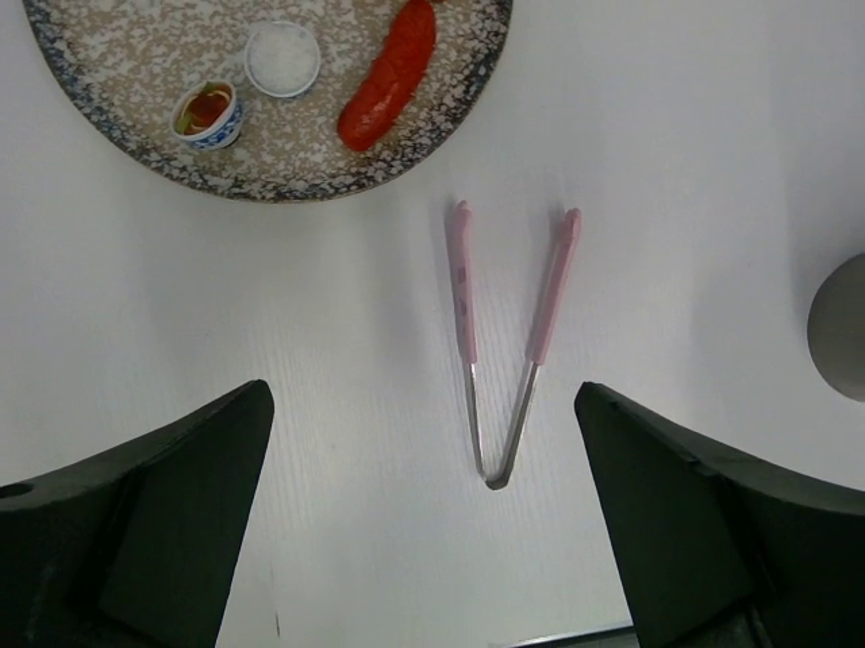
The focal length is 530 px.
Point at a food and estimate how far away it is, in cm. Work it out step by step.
Position in the image: (383, 95)
Endpoints: (373, 65), (415, 89)
Apparent span = √((415 - 373)² + (89 - 65)²) = 48 px
Actual span ≈ 2.6 cm
Depth = focal length × actual span / apparent span = 530 × 2.6 / 48 = 28.7 cm
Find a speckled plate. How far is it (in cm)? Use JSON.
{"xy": [125, 57], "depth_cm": 30.2}
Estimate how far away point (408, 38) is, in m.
0.29
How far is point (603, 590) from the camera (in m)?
0.35
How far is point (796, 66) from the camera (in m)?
0.34
